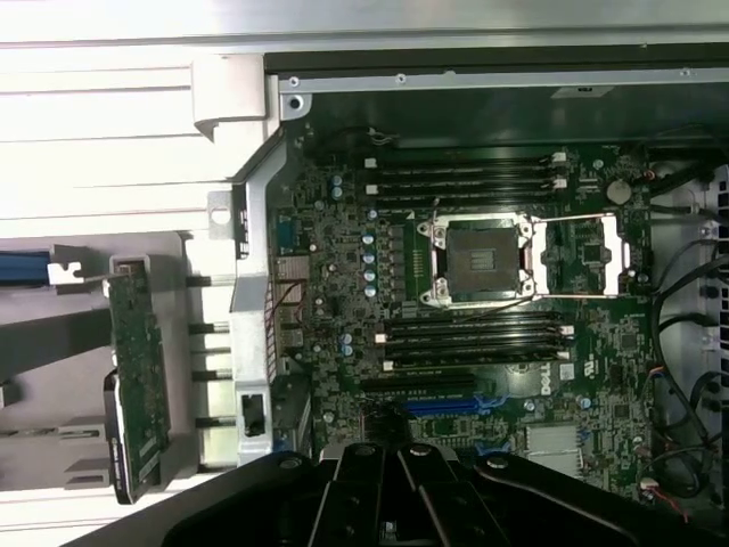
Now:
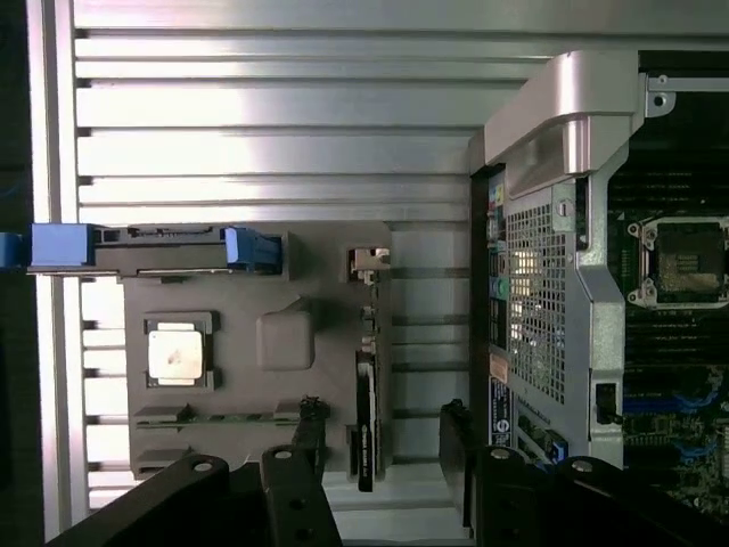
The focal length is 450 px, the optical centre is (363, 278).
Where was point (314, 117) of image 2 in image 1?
[104, 129]
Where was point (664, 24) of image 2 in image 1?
[452, 19]
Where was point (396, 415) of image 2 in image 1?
[200, 424]
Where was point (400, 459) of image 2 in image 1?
[206, 467]
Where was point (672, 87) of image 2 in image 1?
[306, 88]
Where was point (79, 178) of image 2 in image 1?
out of view
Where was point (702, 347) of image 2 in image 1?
[501, 345]
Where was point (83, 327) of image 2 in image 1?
out of view
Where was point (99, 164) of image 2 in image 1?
out of view
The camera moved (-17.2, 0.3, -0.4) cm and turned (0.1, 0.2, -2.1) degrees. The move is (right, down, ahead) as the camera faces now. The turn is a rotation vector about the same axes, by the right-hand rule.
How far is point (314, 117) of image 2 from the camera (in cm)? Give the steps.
Match in image 1: (104, 129)
Lens distortion: small
With the camera's turn undone = (104, 129) rotated by (-0.1, -0.2, 2.1) degrees = (108, 120)
Parallax in x = 108 - 314 = -206 px
Pixels from centre = 108 - 363 = -255 px
Depth = (focal length * move right - pixels from centre * move ahead) / parallax = (450 * (-17.2) - (-255) * (-0.4)) / (-206) = (-7740 - 102) / (-206) = -7842 / (-206) = 38.1 cm
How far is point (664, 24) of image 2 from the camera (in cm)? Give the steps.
Match in image 1: (452, 19)
Lens distortion: small
With the camera's turn undone = (452, 19) rotated by (-0.1, -0.2, 2.1) degrees = (460, 24)
Parallax in x = 460 - 664 = -204 px
Pixels from centre = 460 - 363 = 97 px
Depth = (focal length * move right - pixels from centre * move ahead) / parallax = (450 * (-17.2) - 97 * (-0.4)) / (-204) = (-7740 - (-38.8)) / (-204) = -7701.2 / (-204) = 37.8 cm
